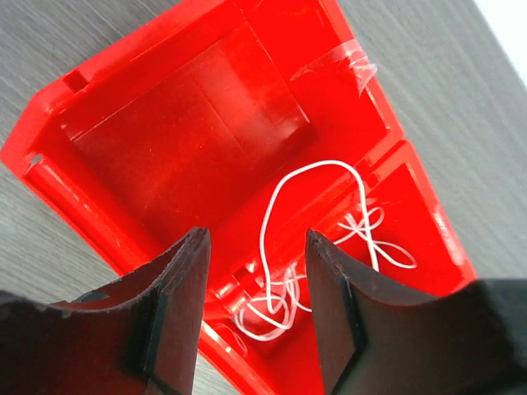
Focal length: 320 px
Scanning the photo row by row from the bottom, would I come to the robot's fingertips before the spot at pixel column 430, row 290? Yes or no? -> No.
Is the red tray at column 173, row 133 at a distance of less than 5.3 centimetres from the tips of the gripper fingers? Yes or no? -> No.
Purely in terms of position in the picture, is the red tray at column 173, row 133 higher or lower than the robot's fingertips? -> Higher.
